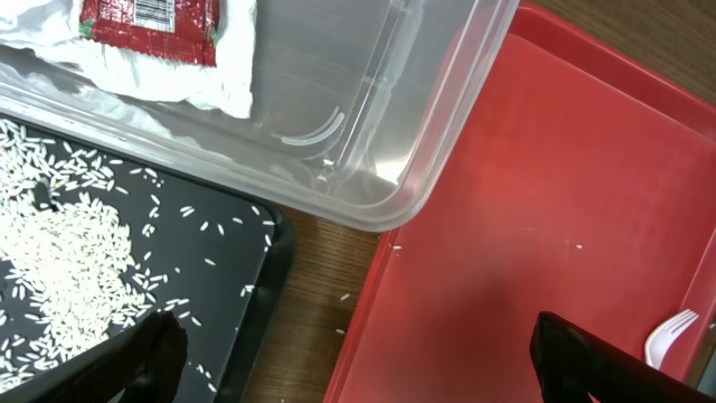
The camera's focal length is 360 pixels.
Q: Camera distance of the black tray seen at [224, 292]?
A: 21.7 cm
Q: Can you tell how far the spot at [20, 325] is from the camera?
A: 19.3 cm
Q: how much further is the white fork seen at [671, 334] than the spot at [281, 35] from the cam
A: 10.1 cm
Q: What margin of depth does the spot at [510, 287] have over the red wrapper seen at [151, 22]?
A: 9.4 cm
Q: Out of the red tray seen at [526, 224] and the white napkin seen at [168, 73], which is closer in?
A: The white napkin
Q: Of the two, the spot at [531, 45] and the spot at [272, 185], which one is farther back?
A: The spot at [531, 45]
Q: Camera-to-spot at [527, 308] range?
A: 27.1 cm
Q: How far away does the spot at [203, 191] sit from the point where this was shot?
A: 20.5 cm
